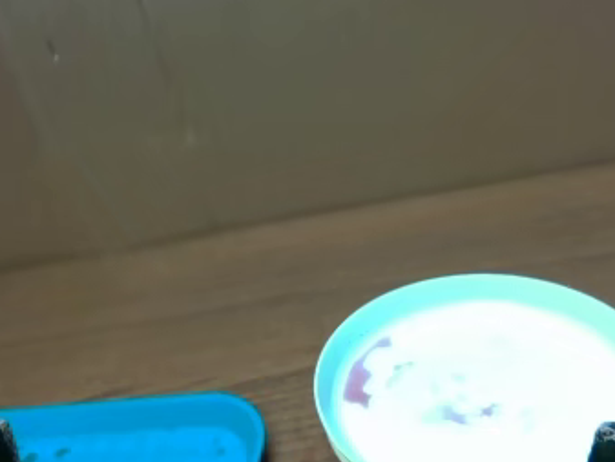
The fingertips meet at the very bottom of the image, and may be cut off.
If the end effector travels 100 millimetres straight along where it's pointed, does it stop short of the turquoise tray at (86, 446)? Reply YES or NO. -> YES
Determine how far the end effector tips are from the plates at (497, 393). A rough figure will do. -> Around 11 inches, I'd say.
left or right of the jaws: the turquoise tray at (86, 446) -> Left for the turquoise tray at (86, 446).
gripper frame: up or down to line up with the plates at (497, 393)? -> For pointing at the plates at (497, 393), the required vertical shift in the tool frame is down.
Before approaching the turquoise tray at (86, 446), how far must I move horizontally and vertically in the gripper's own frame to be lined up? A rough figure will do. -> The gripper should go 6 inches left and 8 inches down.
